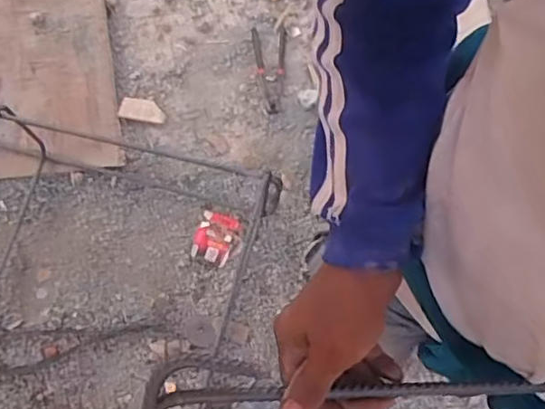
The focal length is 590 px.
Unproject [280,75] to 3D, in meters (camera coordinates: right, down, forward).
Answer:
(0.019, -0.314, 1.429)

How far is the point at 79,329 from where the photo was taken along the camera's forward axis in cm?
123.8

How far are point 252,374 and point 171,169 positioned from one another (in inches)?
19.22

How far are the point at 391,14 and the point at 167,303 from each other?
1.019 metres

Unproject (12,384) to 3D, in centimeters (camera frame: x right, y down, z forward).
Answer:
(-53.9, 37.2, 119.5)

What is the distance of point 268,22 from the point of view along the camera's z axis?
146.8cm

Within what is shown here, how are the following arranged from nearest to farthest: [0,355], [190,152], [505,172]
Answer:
[505,172], [0,355], [190,152]

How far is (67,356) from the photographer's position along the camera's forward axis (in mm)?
1225

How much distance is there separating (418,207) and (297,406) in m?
0.155

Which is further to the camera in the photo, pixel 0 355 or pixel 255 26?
pixel 255 26

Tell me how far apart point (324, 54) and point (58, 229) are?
1045mm

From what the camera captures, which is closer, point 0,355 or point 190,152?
point 0,355

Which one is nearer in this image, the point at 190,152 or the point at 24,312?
the point at 24,312

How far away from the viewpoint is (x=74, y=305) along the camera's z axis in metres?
1.249

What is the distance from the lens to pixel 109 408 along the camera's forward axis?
3.987 ft

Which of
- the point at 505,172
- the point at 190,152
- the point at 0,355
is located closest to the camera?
the point at 505,172

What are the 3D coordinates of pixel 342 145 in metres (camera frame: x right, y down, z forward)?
(0.046, -0.039, 0.387)

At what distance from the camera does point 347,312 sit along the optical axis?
0.386m

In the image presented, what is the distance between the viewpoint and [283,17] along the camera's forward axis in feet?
4.849

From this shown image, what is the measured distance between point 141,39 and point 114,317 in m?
0.672

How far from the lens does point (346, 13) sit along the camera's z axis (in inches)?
14.45

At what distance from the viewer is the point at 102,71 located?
53.95 inches

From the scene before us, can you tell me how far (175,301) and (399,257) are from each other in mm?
956
